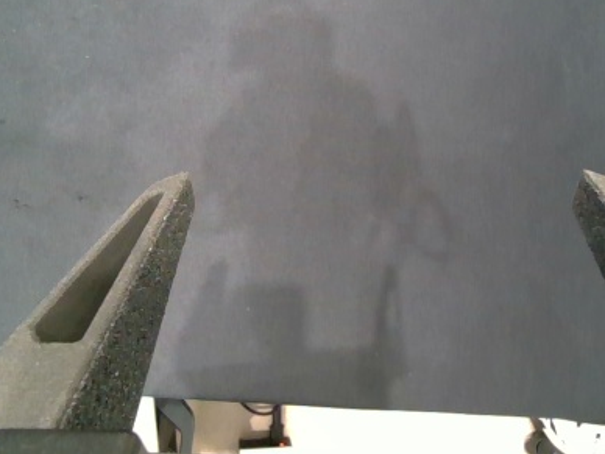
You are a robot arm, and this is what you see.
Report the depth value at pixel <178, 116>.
It's 29.9 cm away.
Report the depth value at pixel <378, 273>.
It's 30.6 cm away.
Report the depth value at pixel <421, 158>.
It's 31.2 cm away.
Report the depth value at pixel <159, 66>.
It's 29.9 cm away.
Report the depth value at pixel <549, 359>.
It's 31.4 cm away.
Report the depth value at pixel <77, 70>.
It's 29.5 cm away.
